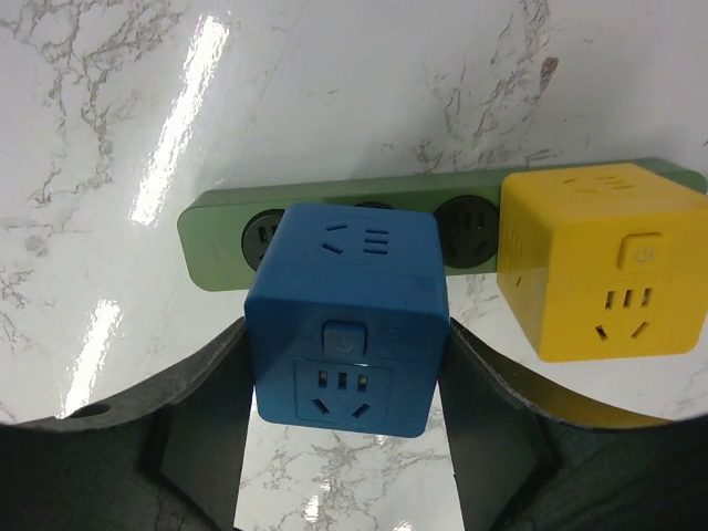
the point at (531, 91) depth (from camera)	0.206 metres
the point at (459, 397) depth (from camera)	0.115 metres
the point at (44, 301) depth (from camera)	0.258 metres
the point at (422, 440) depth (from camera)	0.303 metres
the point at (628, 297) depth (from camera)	0.152 metres
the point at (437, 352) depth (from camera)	0.127 metres
